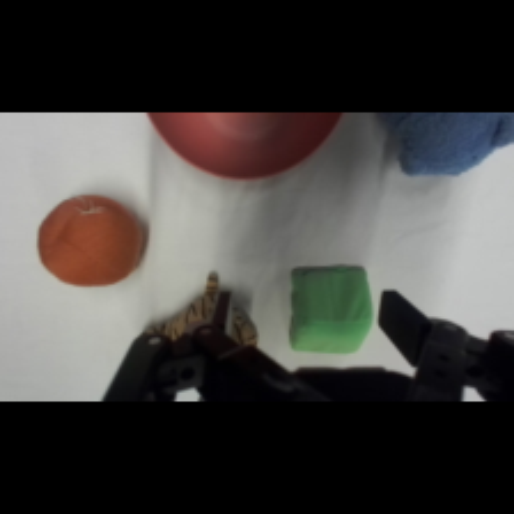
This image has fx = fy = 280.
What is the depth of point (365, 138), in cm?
28.7
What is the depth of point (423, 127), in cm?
23.1
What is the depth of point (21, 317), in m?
0.346
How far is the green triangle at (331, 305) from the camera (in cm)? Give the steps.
Physical size ≈ 9.3 cm
Opposite edges: (331, 267), (331, 352)
Size in pixels = 352 - 267 = 85 px
Depth = focal length * physical size / size in pixels = 280 * 9.3 / 85 = 30.6 cm
